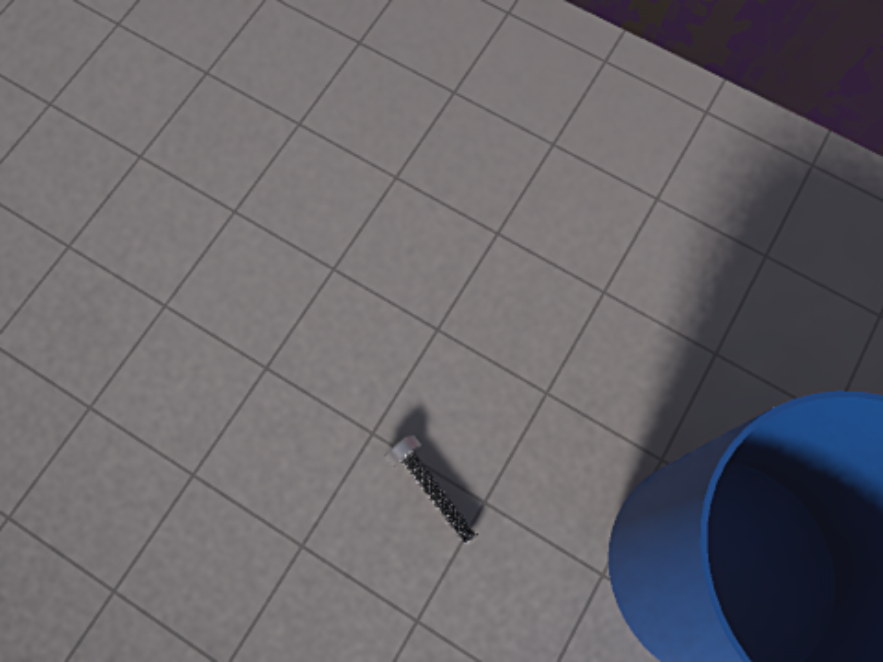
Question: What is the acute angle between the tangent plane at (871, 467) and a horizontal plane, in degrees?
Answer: 88

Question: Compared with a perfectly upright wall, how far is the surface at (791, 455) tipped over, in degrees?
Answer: 2

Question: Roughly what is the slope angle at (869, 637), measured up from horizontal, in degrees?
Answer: 88

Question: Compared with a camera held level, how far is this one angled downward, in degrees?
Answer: 72

